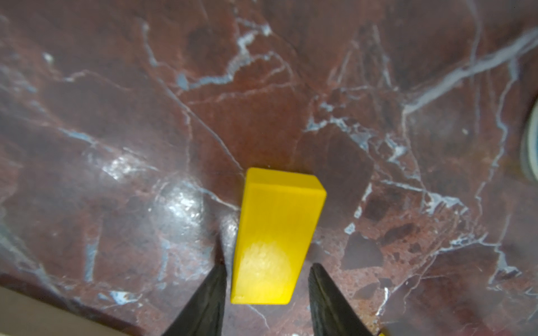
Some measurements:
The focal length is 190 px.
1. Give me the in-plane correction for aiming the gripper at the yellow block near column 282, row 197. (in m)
Right by 0.005 m / up by 0.049 m.
